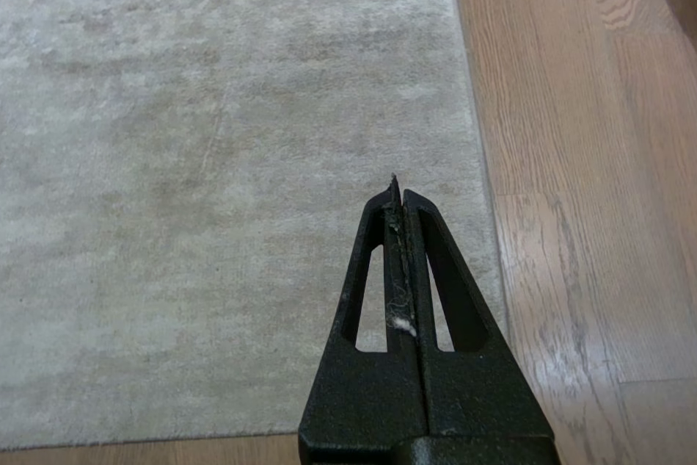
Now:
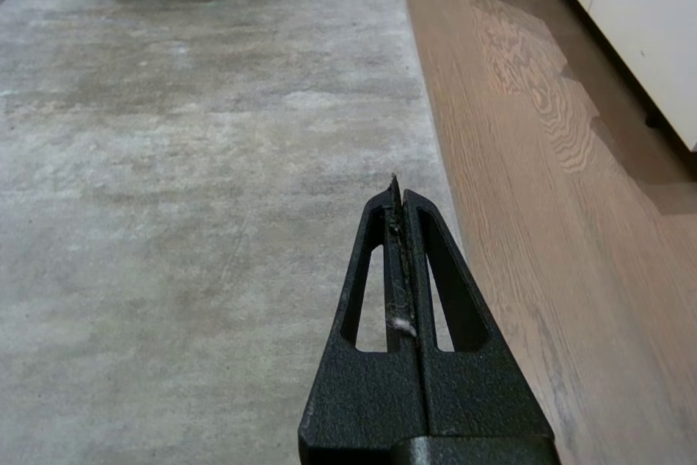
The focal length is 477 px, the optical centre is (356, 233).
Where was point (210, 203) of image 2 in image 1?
[182, 72]
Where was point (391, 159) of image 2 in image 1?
[396, 13]
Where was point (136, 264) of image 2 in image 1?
[104, 151]
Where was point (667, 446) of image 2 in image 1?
[680, 348]
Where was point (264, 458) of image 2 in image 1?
[262, 363]
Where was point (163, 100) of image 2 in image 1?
out of view
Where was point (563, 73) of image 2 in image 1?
out of view
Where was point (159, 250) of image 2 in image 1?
[128, 134]
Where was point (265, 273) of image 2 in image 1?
[252, 160]
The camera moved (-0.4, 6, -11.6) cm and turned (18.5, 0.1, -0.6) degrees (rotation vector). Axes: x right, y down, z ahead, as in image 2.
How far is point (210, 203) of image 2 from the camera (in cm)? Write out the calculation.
Match in image 1: (182, 72)
Lens distortion: small
With the camera's turn undone = (182, 72) rotated by (-18.5, -0.1, 0.6) degrees = (191, 230)
Parallax in y = 230 − 203 = 27 px
Pixels from centre = 230 − 233 = -3 px
Depth = (focal length × move down − pixels from centre × move ahead) ÷ parallax = (477 × 6 − (-3) × (-11.6)) ÷ 27 = (2862 − 34.8) ÷ 27 = 2827.2 ÷ 27 = 104.7 cm
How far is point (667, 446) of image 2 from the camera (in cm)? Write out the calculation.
Match in image 1: (680, 348)
Lens distortion: small
With the camera's turn undone = (680, 348) rotated by (-18.5, -0.1, 0.6) degrees = (724, 536)
Parallax in y = 536 − 446 = 90 px
Pixels from centre = 536 − 233 = 303 px
Depth = (focal length × move down − pixels from centre × move ahead) ÷ parallax = (477 × 6 − 303 × (-11.6)) ÷ 90 = (2862 − (-3514.8)) ÷ 90 = 6376.8 ÷ 90 = 70.9 cm
